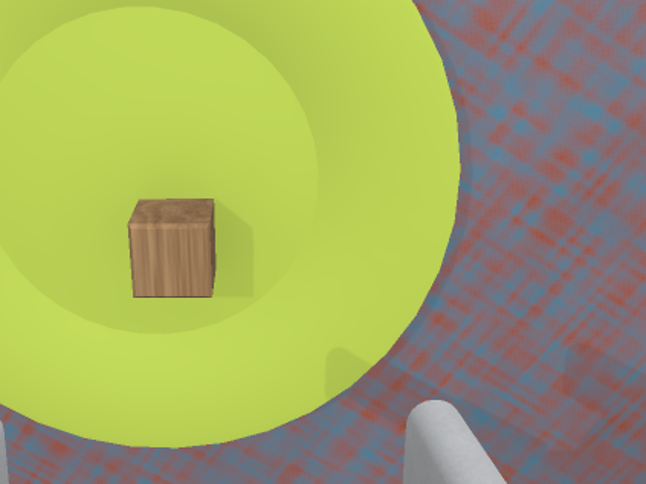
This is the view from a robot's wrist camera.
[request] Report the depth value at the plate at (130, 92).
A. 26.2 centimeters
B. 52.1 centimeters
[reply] A. 26.2 centimeters
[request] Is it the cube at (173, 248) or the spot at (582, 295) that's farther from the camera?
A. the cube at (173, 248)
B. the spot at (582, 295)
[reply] B. the spot at (582, 295)
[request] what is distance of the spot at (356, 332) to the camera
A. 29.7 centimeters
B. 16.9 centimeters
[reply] A. 29.7 centimeters
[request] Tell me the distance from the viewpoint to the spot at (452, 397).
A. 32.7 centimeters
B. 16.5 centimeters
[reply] A. 32.7 centimeters
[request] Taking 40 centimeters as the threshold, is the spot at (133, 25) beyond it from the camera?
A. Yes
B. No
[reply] B. No
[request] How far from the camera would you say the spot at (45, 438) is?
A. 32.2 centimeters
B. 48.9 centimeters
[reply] A. 32.2 centimeters
